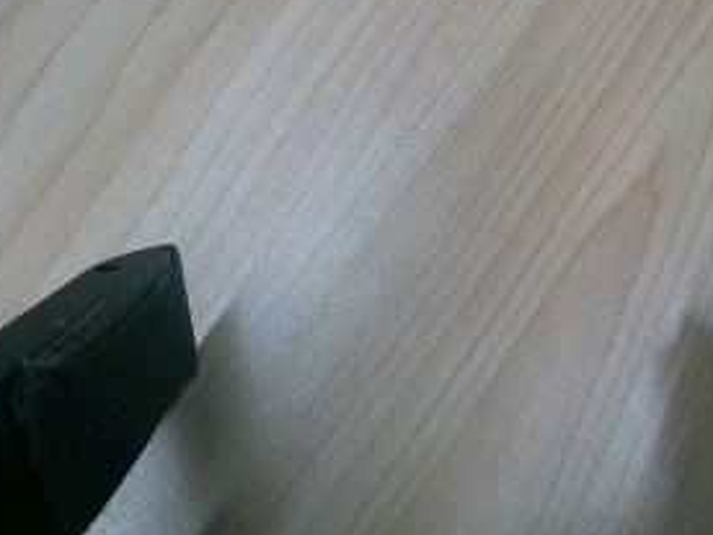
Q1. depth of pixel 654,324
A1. 9.1 centimeters

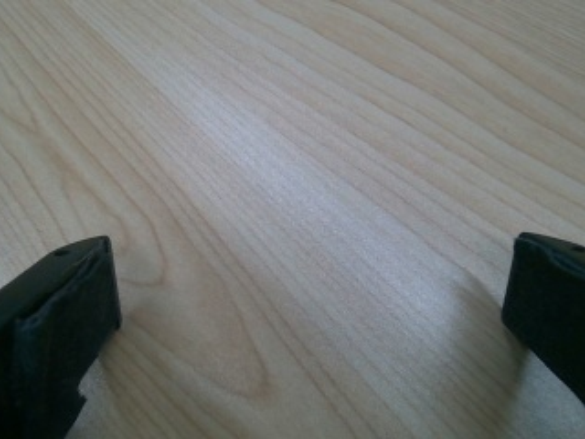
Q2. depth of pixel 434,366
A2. 9.2 centimeters

